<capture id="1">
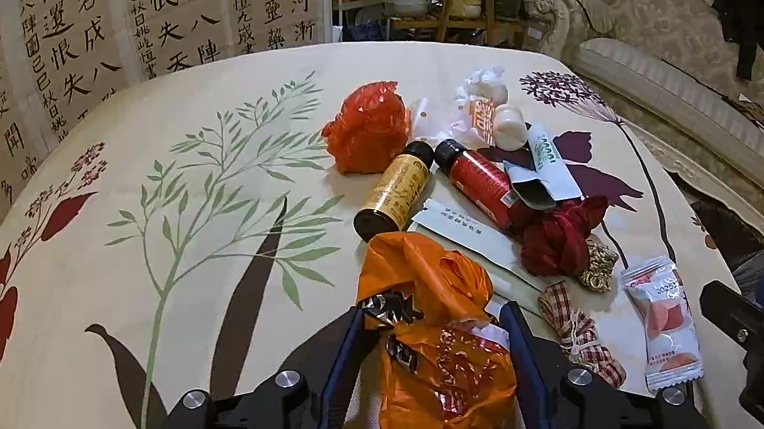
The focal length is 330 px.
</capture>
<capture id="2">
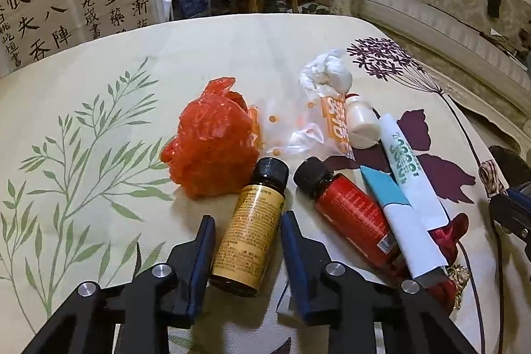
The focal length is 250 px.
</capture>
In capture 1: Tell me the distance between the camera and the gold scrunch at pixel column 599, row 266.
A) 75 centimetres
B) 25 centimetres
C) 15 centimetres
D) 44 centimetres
C

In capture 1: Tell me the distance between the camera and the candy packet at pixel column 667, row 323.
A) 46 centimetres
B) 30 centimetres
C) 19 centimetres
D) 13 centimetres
D

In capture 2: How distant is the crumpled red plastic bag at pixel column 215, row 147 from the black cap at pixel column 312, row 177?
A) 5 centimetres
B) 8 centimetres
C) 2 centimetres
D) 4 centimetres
A

